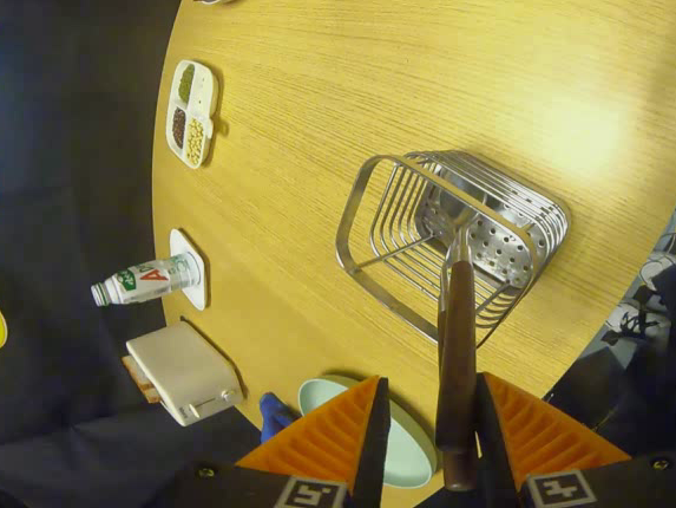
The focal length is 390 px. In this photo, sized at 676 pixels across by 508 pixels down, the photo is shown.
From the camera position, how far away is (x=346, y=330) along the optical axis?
1.352ft

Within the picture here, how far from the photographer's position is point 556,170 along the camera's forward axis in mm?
210

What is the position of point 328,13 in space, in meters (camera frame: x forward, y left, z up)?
(0.319, 0.026, 0.272)

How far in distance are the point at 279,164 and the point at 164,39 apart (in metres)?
0.504

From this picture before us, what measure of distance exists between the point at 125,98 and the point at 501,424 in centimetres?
82.0

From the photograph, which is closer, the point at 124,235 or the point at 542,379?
the point at 542,379

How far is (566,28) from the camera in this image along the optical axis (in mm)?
172

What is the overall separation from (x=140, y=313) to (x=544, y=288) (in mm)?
976

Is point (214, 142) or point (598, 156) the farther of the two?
point (214, 142)

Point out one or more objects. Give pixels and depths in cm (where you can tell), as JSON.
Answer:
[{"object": "white box", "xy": [185, 371], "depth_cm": 64.0}, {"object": "dark brown handle", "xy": [457, 357]}, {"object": "pale green plate", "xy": [409, 451]}, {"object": "wire cutlery holder", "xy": [372, 226]}]

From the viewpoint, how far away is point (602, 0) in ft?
0.481

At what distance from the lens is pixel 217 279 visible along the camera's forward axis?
0.630 meters

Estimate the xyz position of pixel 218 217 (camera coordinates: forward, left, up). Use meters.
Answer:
(0.570, 0.184, 0.059)

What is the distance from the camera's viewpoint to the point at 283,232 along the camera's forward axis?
0.450 meters

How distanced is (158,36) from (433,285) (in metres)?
0.743

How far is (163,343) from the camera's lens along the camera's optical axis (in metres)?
0.710

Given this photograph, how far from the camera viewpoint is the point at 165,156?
2.251ft

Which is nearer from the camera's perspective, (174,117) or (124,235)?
(174,117)
